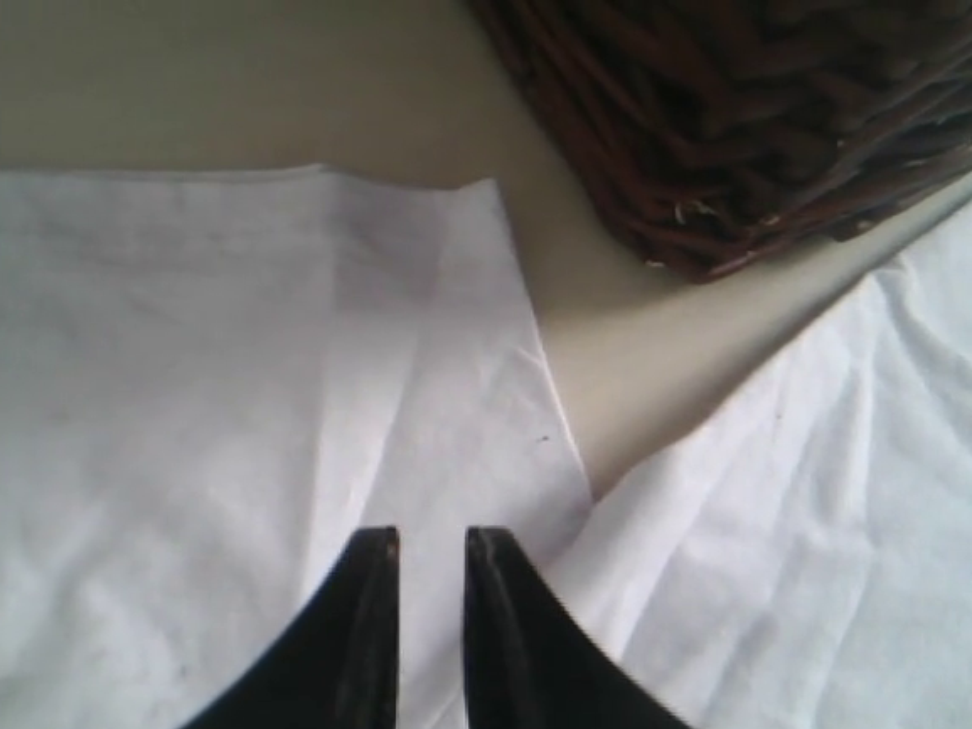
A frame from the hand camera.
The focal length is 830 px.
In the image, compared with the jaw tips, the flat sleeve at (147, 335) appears higher.
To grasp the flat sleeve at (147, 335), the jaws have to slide left.
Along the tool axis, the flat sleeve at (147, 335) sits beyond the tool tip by 83 millimeters.
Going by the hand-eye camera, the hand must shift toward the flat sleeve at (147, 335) up.
